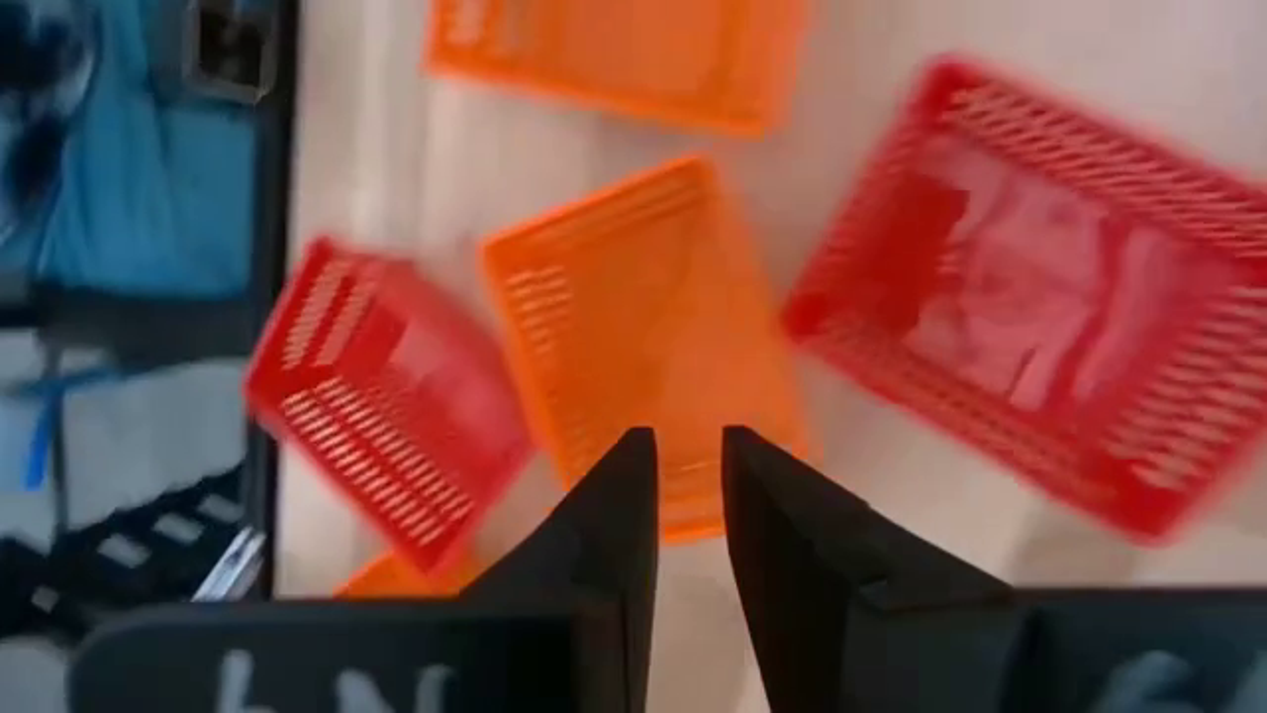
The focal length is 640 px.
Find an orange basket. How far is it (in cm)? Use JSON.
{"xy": [626, 280], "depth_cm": 30.2}
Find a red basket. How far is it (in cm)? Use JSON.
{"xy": [1032, 294], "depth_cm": 25.7}
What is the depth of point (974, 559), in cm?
28.5
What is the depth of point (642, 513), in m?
0.079
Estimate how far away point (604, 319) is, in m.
0.305
